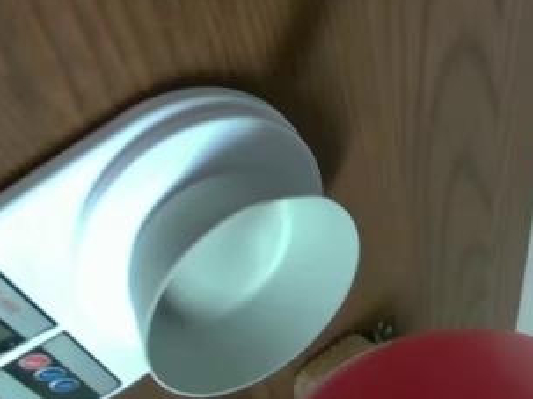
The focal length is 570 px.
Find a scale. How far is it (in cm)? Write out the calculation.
Position in the image: (157, 261)
Opposite edges: (35, 169), (174, 391)
Apparent size = sqrt((174 - 35)^2 + (391 - 169)^2) = 262 px
True size ≈ 11.9 cm
Depth = focal length * true size / apparent size = 570 * 11.9 / 262 = 25.9 cm
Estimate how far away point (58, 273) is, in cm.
27.1
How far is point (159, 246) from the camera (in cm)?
24.1
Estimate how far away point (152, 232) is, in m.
0.251
